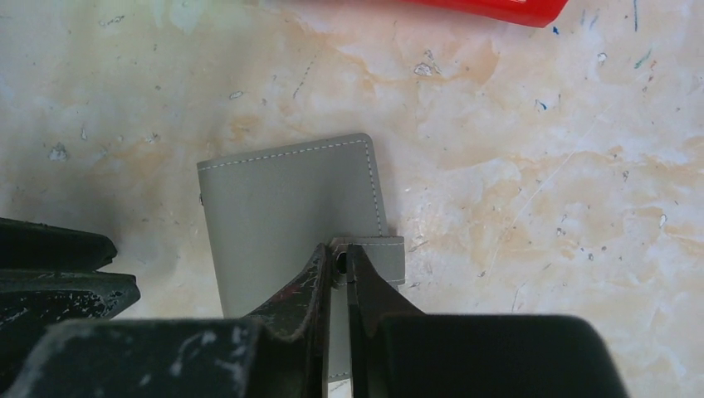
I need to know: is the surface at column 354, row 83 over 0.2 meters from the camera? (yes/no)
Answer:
no
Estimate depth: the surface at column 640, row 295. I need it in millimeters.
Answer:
The surface at column 640, row 295 sits about 178 millimeters away.
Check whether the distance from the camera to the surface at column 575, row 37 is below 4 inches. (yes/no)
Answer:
no
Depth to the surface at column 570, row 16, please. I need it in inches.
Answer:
Depth: 6 inches.
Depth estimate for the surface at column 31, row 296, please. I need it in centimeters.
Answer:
Estimated at 11 centimeters.
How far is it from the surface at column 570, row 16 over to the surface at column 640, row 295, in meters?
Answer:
Roughly 0.14 meters in a straight line.
